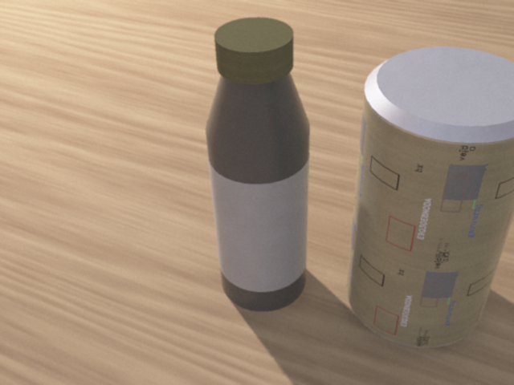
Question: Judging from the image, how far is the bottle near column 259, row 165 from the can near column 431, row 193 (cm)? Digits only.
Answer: 6.7

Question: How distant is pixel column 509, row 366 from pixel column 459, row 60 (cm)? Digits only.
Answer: 13.8

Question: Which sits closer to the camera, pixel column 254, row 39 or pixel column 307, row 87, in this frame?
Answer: pixel column 254, row 39

